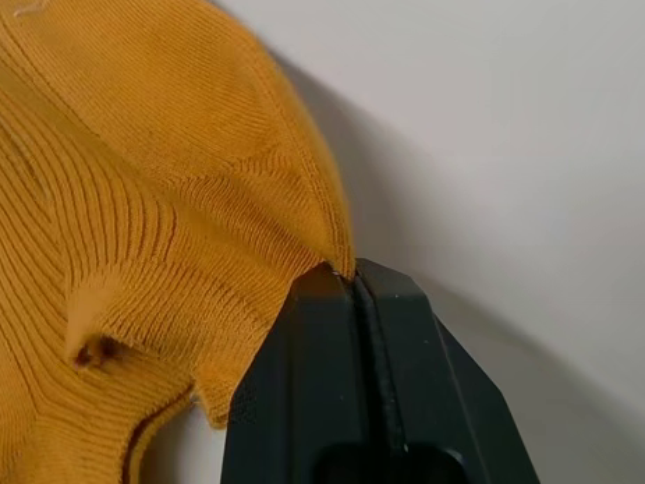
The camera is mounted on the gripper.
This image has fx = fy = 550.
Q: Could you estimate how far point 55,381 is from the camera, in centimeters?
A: Roughly 12.4 centimeters
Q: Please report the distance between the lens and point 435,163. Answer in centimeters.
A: Roughly 11.7 centimeters
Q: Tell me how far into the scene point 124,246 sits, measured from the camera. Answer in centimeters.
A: Roughly 11.9 centimeters
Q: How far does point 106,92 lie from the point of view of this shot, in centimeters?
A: Roughly 13.4 centimeters
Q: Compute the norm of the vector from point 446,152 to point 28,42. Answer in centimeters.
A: Roughly 11.9 centimeters
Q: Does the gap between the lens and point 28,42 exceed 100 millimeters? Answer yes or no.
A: Yes
